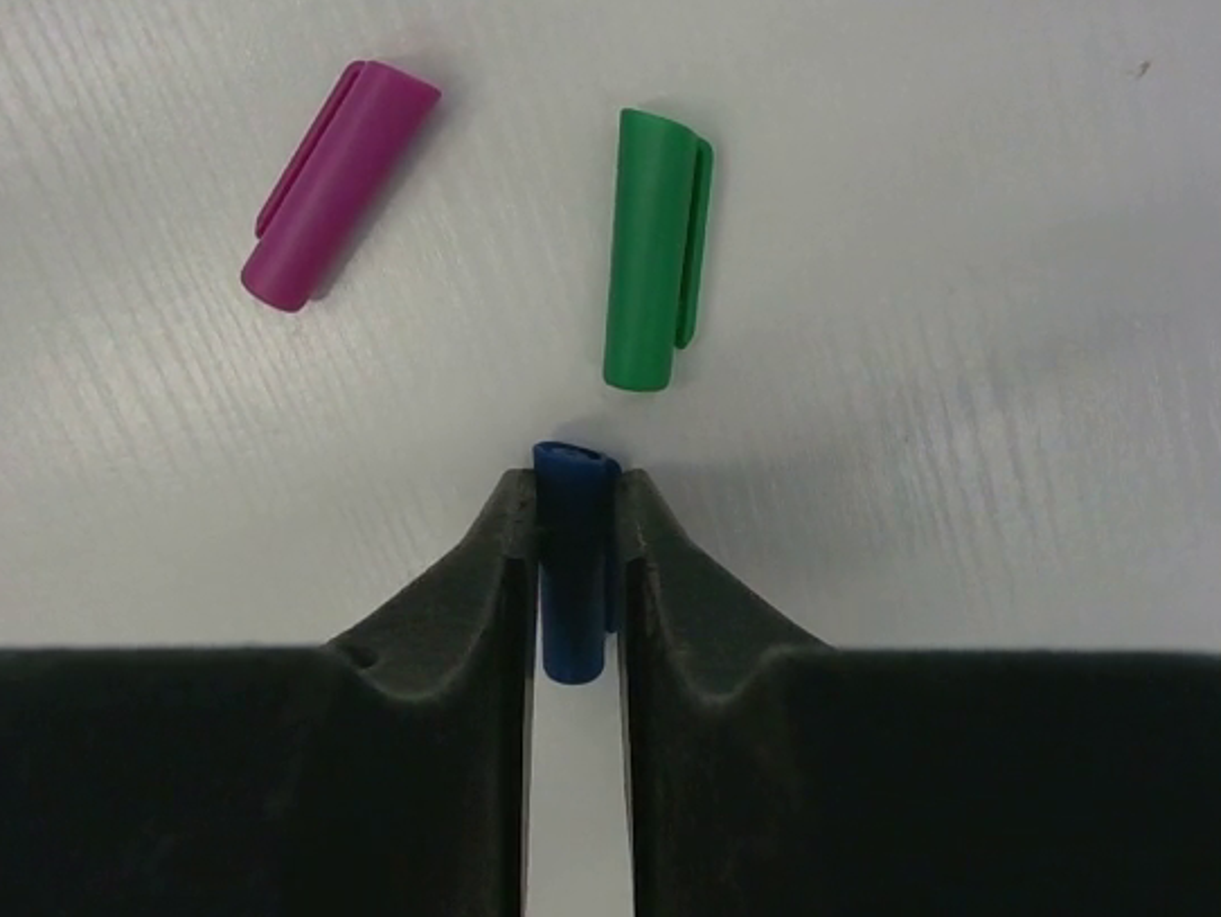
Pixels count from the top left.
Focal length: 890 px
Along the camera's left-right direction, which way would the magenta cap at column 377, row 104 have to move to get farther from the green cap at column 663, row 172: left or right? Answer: Left
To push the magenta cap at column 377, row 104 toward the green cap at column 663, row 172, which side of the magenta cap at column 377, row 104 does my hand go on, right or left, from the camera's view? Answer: Left
